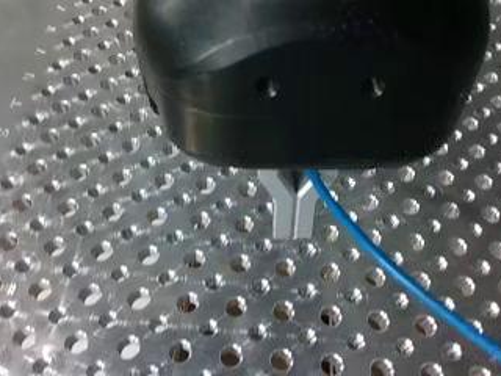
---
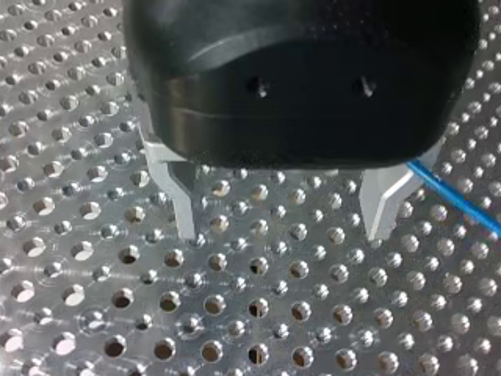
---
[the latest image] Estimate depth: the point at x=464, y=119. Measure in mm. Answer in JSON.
{"answer_mm": 303}

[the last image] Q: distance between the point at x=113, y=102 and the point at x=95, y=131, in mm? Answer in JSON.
{"answer_mm": 20}

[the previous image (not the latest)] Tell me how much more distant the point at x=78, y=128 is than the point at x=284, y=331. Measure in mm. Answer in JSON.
{"answer_mm": 52}

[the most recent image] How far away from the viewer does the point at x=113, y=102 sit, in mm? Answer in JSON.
{"answer_mm": 254}

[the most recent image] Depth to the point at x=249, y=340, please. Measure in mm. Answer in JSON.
{"answer_mm": 207}

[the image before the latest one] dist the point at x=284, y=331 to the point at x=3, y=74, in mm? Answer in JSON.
{"answer_mm": 202}

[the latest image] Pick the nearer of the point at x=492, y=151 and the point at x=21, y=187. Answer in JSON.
{"answer": "point at x=21, y=187"}

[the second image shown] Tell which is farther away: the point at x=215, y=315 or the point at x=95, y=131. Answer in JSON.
{"answer": "point at x=95, y=131"}

